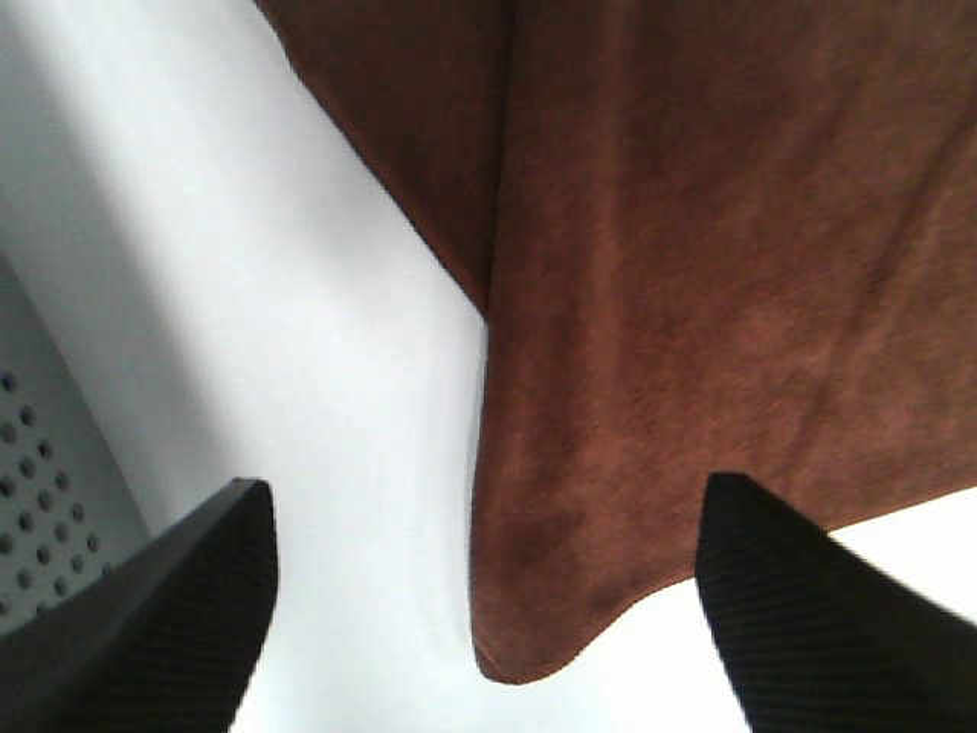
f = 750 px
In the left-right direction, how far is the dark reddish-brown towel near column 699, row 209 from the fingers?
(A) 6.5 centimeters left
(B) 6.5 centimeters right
B

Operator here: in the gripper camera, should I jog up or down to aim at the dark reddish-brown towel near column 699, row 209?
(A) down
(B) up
B

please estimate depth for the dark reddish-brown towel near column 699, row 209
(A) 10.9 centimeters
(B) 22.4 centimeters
B

